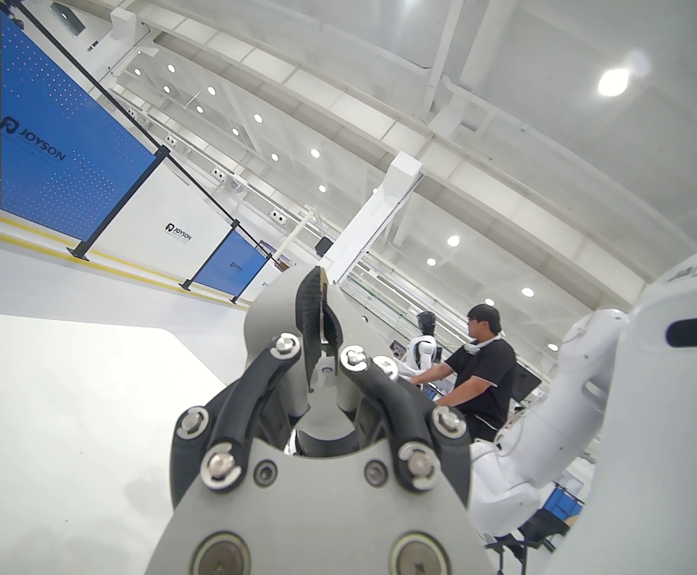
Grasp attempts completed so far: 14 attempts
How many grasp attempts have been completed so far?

14 attempts

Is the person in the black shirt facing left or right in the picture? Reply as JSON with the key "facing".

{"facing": "left"}

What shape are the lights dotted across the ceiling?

The ceiling lights look round.

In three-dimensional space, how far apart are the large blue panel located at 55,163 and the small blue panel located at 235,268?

262 cm

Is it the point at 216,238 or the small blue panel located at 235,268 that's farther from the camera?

The small blue panel located at 235,268

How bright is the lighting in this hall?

Bright, with many ceiling lights

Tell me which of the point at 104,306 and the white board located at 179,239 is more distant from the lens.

The white board located at 179,239

